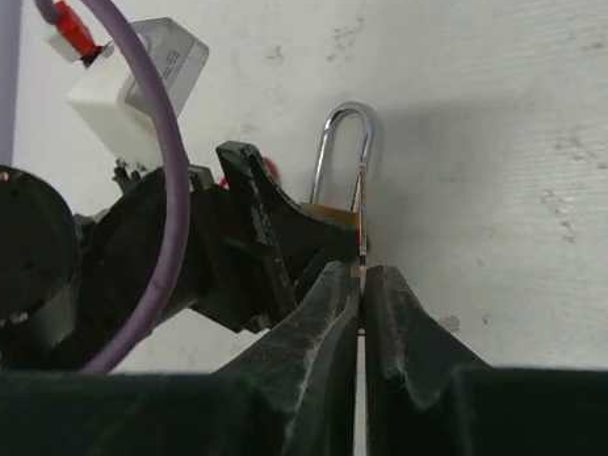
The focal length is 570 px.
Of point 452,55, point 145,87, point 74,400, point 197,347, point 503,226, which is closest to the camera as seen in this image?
point 74,400

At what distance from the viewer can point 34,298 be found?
182 millimetres

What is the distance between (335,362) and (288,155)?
0.335 m

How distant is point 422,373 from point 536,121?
243 mm

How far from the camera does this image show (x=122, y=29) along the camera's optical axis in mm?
217

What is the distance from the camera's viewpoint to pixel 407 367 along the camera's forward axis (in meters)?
0.078

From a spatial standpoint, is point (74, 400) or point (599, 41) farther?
point (599, 41)

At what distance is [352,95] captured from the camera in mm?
373

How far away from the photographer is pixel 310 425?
61mm

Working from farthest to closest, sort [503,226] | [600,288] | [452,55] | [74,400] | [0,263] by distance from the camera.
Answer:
[452,55], [503,226], [600,288], [0,263], [74,400]

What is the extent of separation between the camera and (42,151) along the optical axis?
0.734 meters

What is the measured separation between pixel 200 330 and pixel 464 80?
0.298 meters

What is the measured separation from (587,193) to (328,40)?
0.209 m

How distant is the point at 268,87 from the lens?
43.4cm

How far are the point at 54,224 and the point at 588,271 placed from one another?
0.228 meters

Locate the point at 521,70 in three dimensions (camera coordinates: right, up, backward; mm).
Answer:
(116, 84, -288)

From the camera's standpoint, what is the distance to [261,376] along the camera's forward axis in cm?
7.8

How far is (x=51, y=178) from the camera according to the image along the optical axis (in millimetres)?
709

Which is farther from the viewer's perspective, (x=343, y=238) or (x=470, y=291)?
(x=343, y=238)

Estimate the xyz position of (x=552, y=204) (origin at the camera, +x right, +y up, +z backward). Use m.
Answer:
(0.125, 0.012, -0.275)

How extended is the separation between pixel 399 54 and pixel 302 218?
0.127 m

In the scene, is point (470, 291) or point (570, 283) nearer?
point (570, 283)

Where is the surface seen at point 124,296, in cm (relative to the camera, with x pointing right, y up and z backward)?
(-7.7, -2.9, -25.9)
